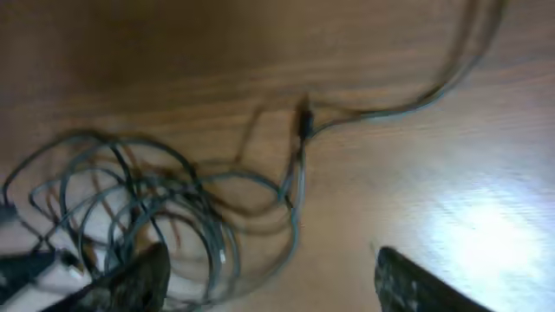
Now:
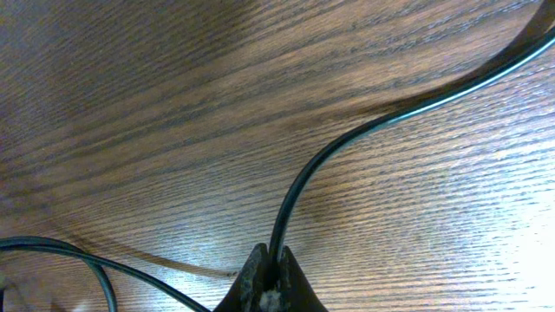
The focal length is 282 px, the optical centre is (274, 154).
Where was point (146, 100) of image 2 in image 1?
[205, 77]
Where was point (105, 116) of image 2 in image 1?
[170, 82]
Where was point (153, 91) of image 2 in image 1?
[212, 73]
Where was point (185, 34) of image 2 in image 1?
[242, 44]
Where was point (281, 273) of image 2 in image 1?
on the gripper
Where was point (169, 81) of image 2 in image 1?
[225, 69]
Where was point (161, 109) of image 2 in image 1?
[216, 85]
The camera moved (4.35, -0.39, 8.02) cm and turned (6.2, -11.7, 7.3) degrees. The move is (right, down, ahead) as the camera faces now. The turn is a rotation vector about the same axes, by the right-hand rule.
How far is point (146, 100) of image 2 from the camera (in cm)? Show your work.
Same point in image 1: (205, 77)
Lens distortion: small
With the camera's turn undone = (205, 77) rotated by (-6.2, 11.7, -7.3) degrees = (258, 116)
Disparity in x = 258 - 146 = 112 px
Pixels from centre = 258 - 274 = -16 px
Depth = (focal length * move right - pixels from centre * move ahead) / disparity = (282 * 4.35 - (-16) * 8.02) / 112 = (1226.7 - (-128.32)) / 112 = 1355.02 / 112 = 12.1 cm
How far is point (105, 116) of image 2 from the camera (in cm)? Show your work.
Same point in image 1: (170, 82)
Lens distortion: small
With the camera's turn undone = (170, 82) rotated by (-6.2, 11.7, -7.3) degrees = (227, 126)
Disparity in x = 227 - 105 = 122 px
Pixels from centre = 227 - 274 = -47 px
Depth = (focal length * move right - pixels from centre * move ahead) / disparity = (282 * 4.35 - (-47) * 8.02) / 122 = (1226.7 - (-376.94)) / 122 = 1603.64 / 122 = 13.1 cm
